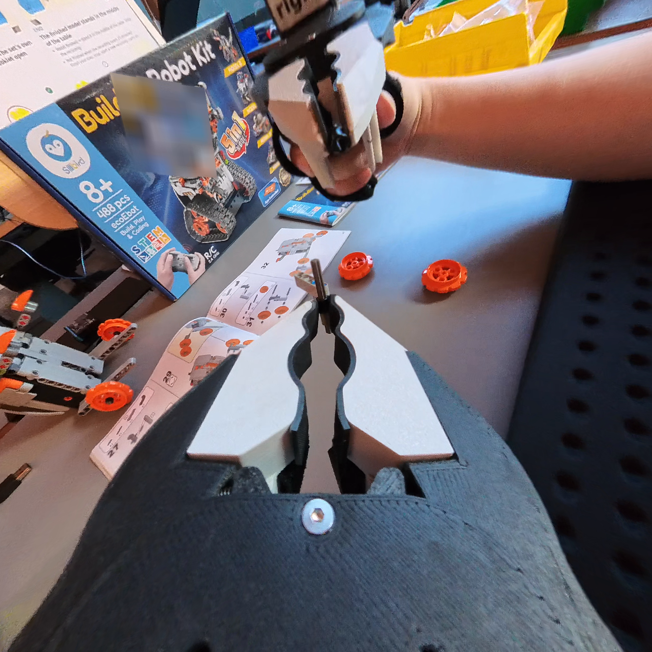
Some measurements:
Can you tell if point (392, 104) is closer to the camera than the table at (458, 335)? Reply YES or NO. YES
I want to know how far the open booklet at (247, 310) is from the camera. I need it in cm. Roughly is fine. roughly 33 centimetres
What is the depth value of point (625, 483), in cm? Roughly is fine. roughly 13 centimetres
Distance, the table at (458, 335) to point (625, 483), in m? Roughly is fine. roughly 0.12 metres
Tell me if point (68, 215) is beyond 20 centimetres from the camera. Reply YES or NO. YES
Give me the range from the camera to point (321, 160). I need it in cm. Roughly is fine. roughly 16 centimetres
